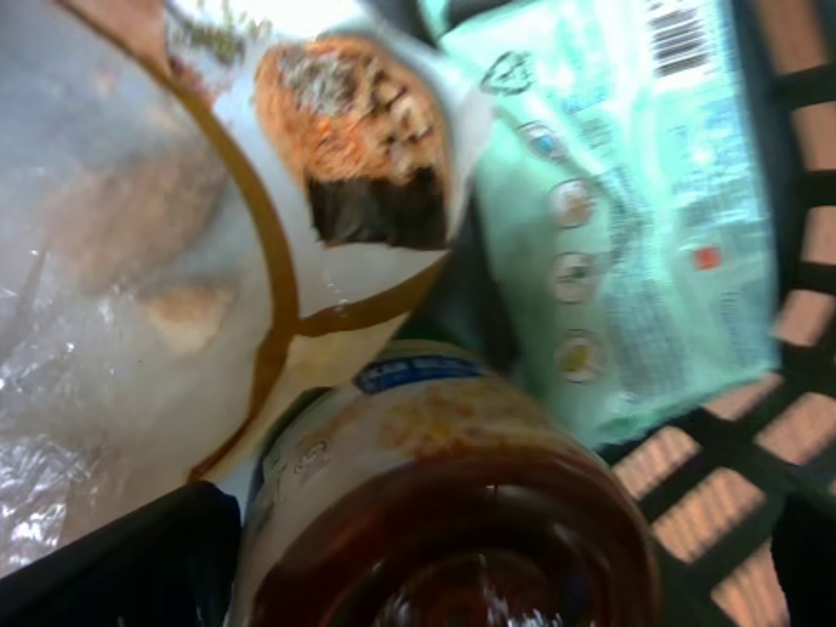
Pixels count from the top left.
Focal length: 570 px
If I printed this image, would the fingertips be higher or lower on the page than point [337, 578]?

In the image, the fingertips appear higher than point [337, 578].

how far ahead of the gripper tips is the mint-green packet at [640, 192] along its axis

6.7 cm from the fingertips.

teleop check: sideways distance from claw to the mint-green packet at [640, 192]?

3.5 cm right.

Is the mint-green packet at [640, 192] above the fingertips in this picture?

Yes.

